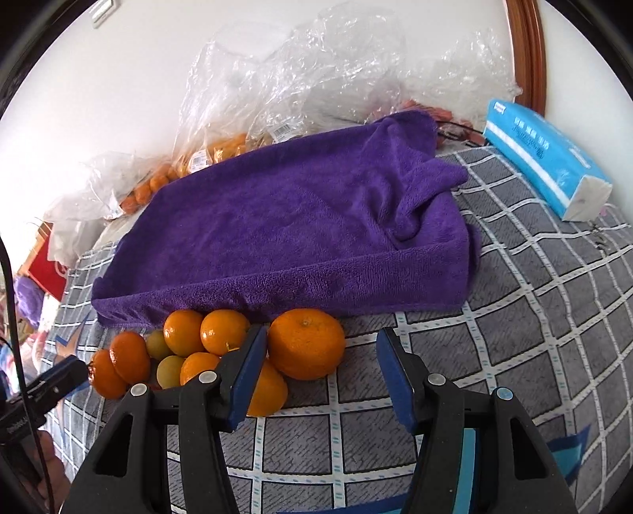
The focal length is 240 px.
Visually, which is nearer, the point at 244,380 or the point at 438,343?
the point at 244,380

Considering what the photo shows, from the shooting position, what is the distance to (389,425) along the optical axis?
0.325 feet

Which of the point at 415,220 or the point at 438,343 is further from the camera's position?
the point at 415,220

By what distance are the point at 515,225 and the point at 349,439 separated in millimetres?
191

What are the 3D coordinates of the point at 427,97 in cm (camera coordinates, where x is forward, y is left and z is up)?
(27.8, -16.3, 26.2)

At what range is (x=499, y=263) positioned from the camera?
0.13m

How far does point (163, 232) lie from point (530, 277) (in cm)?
37.1

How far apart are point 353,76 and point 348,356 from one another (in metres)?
0.30

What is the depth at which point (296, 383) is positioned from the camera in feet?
0.41

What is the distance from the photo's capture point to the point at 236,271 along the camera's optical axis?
0.617ft

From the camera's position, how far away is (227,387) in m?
0.07

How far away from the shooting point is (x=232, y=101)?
310mm

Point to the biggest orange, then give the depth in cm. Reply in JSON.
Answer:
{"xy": [307, 343], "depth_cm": 10.7}

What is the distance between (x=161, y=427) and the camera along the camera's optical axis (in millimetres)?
55

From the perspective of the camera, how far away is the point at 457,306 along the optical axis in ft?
0.41

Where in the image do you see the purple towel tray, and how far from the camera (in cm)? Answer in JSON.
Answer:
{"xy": [301, 222], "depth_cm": 20.5}

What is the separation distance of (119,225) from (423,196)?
52.0 centimetres

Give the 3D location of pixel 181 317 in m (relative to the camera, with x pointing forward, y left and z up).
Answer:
(0.140, 0.092, -0.032)

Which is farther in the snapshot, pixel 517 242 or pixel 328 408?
pixel 517 242
